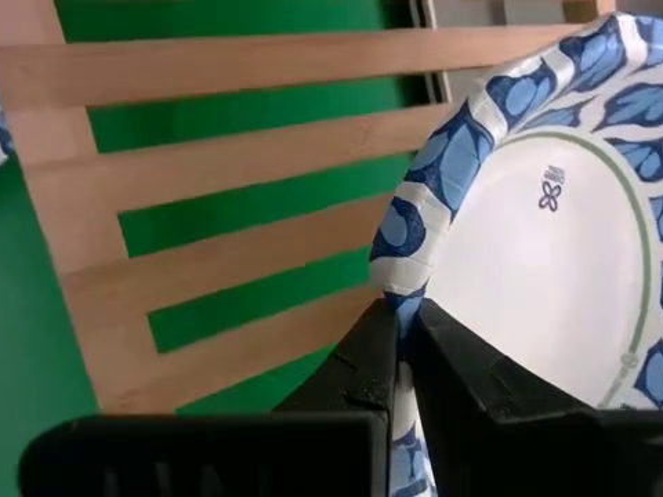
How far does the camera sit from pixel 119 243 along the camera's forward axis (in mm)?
119

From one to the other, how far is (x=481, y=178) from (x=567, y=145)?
0.04 m

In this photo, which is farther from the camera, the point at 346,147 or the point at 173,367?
the point at 346,147

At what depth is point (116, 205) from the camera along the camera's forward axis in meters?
0.12

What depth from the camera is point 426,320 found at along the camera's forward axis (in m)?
0.09

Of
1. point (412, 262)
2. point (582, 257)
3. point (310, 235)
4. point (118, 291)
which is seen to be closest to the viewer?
point (412, 262)

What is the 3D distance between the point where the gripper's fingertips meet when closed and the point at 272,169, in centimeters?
6.2

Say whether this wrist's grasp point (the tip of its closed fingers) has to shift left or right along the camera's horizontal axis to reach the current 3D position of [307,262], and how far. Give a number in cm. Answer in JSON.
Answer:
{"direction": "left", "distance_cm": 2.7}

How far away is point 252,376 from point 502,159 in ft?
0.33

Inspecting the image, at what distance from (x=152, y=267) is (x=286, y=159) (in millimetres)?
48

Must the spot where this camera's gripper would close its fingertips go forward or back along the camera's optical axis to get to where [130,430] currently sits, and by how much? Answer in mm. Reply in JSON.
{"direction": "back", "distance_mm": 72}

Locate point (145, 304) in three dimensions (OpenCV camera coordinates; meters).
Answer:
(-0.048, 0.015, 0.121)

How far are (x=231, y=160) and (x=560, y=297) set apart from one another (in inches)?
4.95

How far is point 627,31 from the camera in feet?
0.37

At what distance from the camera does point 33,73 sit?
0.11 m

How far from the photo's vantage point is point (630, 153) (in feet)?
0.50

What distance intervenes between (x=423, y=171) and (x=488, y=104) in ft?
0.07

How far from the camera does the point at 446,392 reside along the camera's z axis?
0.243 feet

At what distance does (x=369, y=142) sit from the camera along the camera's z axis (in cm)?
14.9

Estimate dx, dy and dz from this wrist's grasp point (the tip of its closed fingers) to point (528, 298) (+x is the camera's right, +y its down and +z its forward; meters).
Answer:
(0.051, -0.001, 0.049)

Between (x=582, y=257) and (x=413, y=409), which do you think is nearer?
(x=413, y=409)

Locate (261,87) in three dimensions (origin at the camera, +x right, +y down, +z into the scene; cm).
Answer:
(-2.0, -4.7, 13.4)

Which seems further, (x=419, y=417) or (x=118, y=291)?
(x=118, y=291)

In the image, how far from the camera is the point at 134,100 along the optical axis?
0.12 meters

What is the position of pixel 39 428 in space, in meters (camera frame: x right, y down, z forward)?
(-0.157, 0.097, 0.255)

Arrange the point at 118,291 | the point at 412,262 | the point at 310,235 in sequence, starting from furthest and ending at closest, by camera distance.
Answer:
1. the point at 310,235
2. the point at 118,291
3. the point at 412,262

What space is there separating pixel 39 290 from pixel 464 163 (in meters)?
0.25
